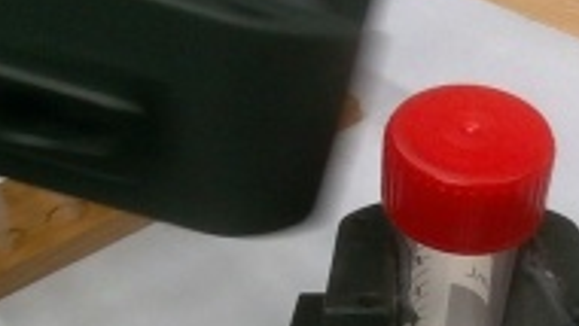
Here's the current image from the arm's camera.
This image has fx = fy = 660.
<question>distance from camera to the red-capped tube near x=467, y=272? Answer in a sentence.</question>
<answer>The camera sees the red-capped tube near x=467, y=272 at a depth of 7.1 cm.</answer>
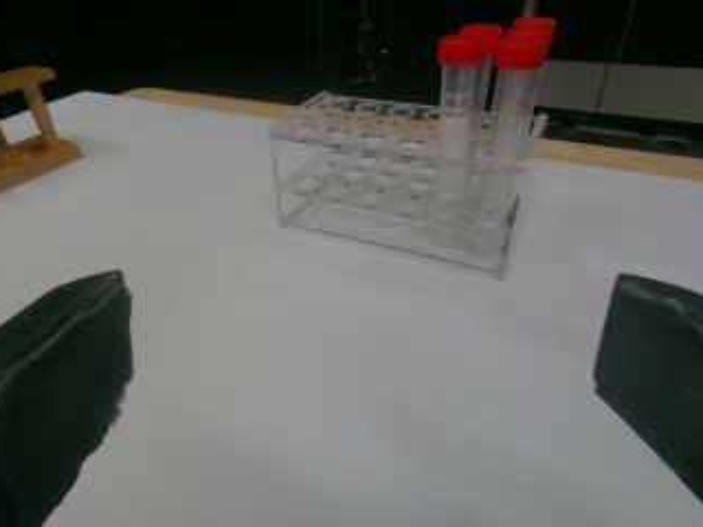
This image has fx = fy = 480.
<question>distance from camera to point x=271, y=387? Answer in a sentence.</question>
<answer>The camera sees point x=271, y=387 at a depth of 22.4 cm.</answer>
